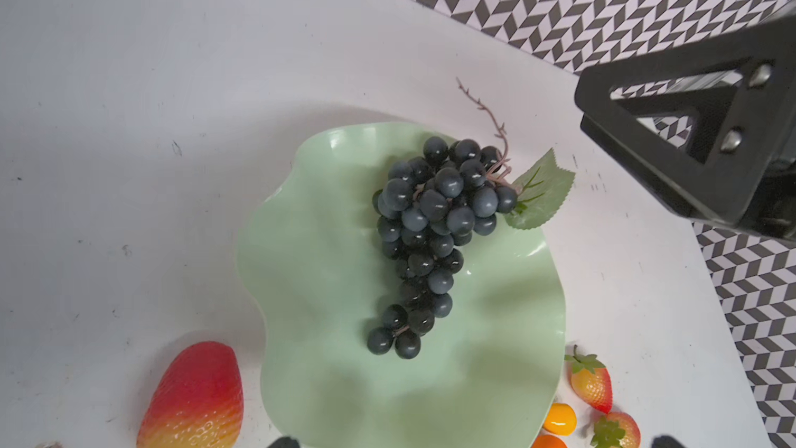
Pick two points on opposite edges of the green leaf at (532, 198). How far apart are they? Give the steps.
Real span ≈ 5.1 cm
Endpoints: (506, 222), (565, 170)
Apparent span = √((565 − 506)² + (222 − 170)²) = 79 px
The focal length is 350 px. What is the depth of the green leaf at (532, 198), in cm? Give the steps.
Depth = focal length × real span ÷ apparent span = 350 × 5.1 ÷ 79 = 22.6 cm
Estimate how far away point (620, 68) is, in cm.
15.2
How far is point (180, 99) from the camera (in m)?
0.227
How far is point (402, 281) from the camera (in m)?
0.257
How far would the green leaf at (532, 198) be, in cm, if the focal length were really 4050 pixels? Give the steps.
Depth = focal length × real span ÷ apparent span = 4050 × 5.1 ÷ 79 = 261.5 cm
